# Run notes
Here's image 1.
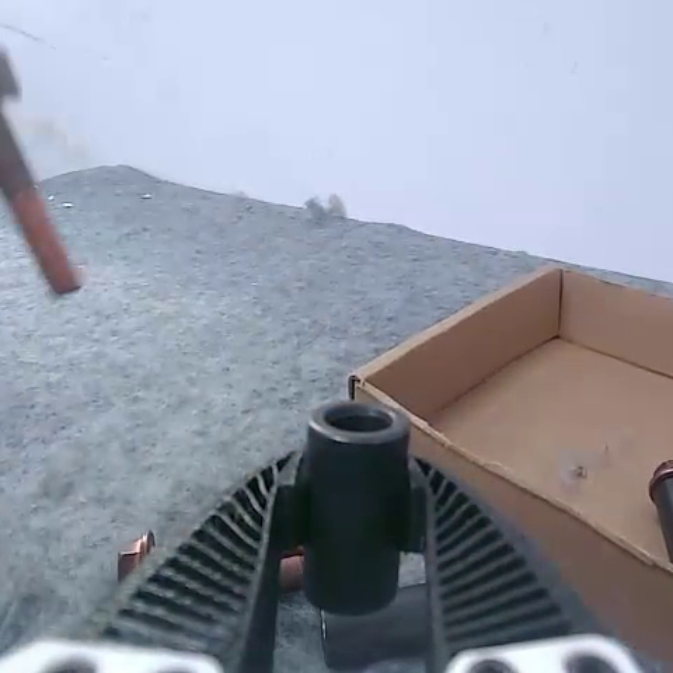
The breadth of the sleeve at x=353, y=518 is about 2 cm.
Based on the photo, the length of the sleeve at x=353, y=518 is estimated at 4 cm.
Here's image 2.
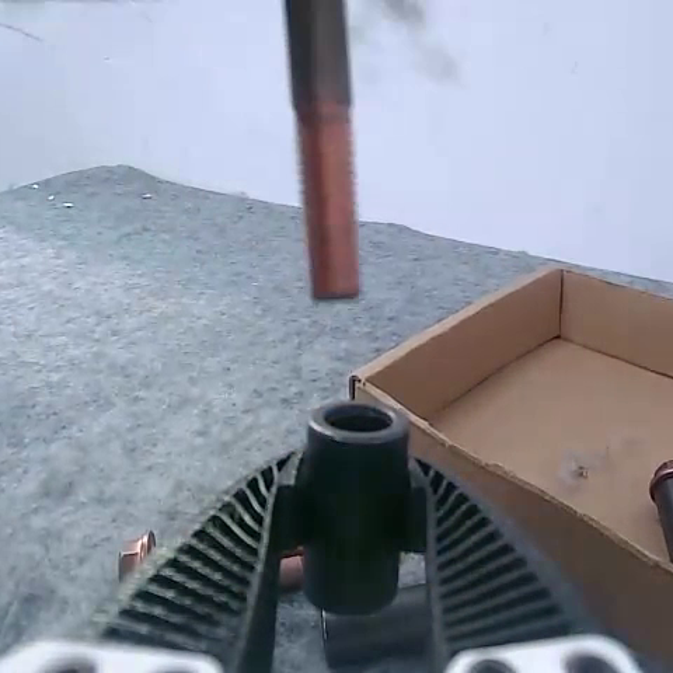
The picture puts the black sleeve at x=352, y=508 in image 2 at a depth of 11 cm.
